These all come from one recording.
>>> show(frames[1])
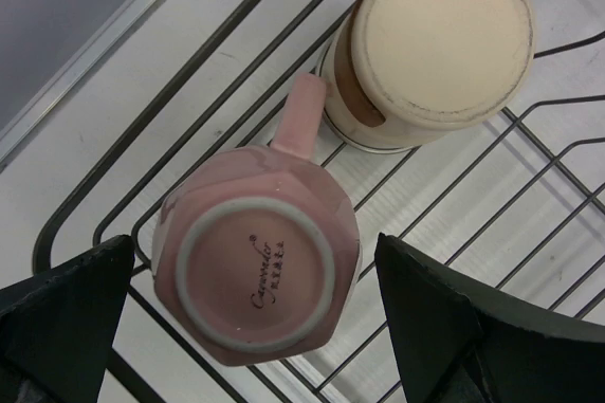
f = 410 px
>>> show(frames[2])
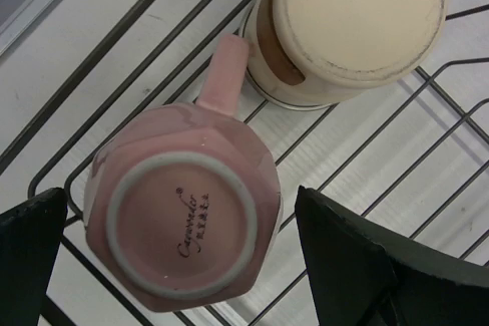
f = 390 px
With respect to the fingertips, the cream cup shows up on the right side of the frame.
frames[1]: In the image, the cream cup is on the right.
